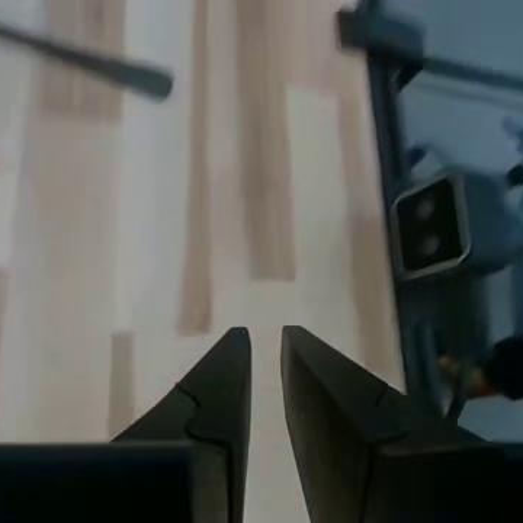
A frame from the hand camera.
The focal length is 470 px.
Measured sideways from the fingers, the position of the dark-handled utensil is 5.5 centimetres left.
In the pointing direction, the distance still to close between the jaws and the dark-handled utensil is 15.8 centimetres.
